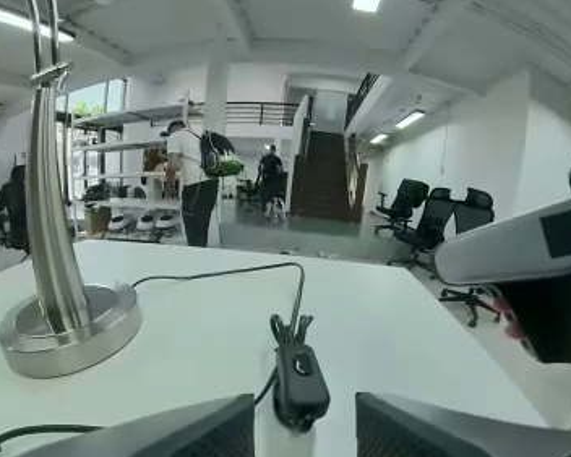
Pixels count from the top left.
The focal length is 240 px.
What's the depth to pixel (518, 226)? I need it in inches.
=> About 3.3 inches.
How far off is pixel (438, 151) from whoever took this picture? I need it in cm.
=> About 387.9 centimeters.
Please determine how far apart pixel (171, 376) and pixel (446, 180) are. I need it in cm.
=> About 444.9 centimeters.
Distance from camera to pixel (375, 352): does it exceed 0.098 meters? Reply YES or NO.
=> YES.
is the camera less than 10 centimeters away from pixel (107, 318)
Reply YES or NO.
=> NO.
